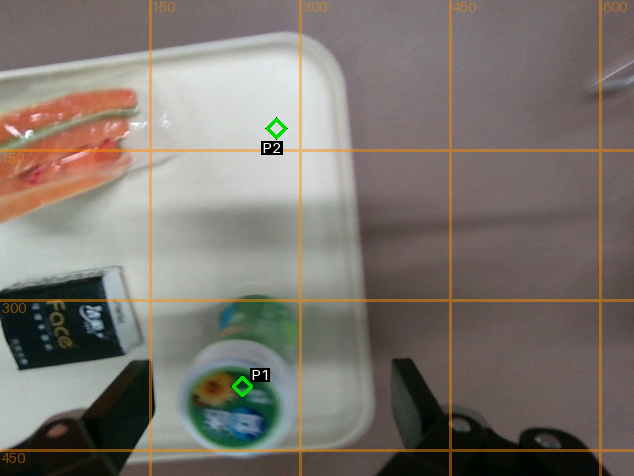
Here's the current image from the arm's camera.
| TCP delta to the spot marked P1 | Left by 0.016 meters / down by 0.021 meters / forward by 0.022 meters. |
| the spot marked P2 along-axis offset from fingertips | 0.104 meters. |
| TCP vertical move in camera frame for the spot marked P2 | Up. |
